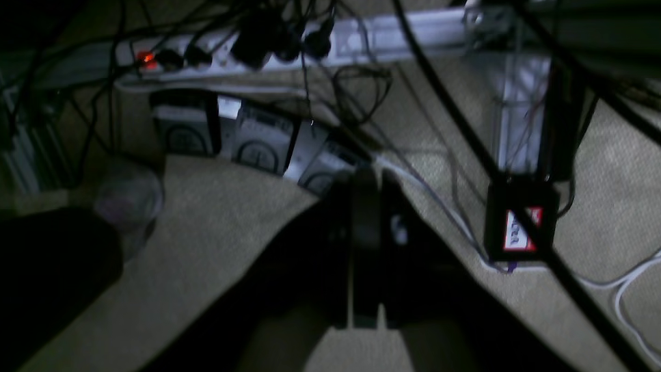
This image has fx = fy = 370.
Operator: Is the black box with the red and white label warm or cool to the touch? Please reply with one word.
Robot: Unknown
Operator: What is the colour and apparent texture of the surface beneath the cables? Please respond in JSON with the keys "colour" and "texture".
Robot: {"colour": "beige", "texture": "carpet-like"}
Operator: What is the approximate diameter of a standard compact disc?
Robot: About 12 centimetres
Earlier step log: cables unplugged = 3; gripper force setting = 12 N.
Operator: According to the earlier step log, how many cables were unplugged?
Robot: 3 cables
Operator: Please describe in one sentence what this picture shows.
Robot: The picture shows a dim view past a dark, blurred gripper of a beige surface with tangled cables, a strip holding several plugs and a glowing red light, metal rails, and a row of dark and silver box-like objects.
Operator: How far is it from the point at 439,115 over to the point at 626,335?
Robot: 24.6 in.
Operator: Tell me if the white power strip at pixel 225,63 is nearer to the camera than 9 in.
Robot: No.
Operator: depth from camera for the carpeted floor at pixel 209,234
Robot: 29.0 in.
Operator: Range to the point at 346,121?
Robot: 24.1 in.
